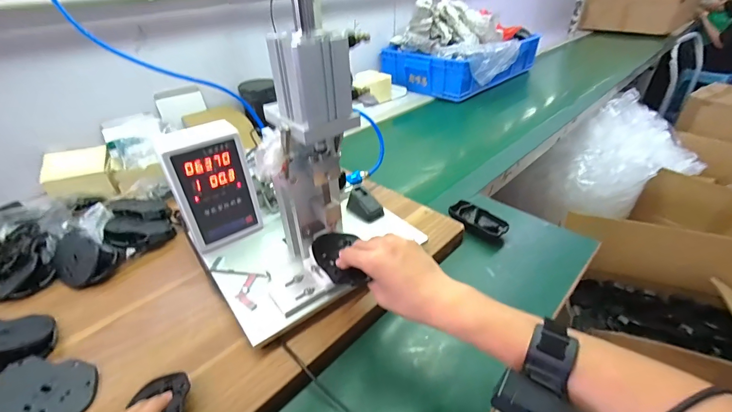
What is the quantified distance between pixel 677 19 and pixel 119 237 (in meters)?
2.867

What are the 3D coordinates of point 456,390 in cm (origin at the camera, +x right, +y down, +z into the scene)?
(11.1, 22.5, 41.8)

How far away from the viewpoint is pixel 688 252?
0.881 m

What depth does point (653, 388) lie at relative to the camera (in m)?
0.279

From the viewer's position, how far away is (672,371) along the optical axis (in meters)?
0.285

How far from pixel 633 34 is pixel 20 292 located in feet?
9.953

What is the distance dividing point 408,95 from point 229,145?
37.02 inches

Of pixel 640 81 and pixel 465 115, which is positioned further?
pixel 640 81

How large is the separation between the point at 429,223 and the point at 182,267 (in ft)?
1.379

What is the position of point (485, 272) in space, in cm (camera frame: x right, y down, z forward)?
(19.7, 10.9, 56.5)

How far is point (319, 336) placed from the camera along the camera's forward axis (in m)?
0.439

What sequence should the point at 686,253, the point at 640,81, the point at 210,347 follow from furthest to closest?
1. the point at 640,81
2. the point at 686,253
3. the point at 210,347

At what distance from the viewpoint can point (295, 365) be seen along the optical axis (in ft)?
1.386

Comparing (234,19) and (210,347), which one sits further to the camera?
(234,19)

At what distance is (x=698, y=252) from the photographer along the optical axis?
34.42 inches

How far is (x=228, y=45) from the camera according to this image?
98.1 centimetres

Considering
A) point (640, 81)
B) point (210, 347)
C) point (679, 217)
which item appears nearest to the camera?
point (210, 347)

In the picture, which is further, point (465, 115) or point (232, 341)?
point (465, 115)

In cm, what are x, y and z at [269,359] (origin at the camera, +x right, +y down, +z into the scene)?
(-12.0, 19.0, 42.6)

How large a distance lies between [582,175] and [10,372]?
138.3 cm

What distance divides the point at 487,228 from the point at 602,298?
1.861 feet

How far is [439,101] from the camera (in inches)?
51.20

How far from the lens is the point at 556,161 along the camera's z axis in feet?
4.013
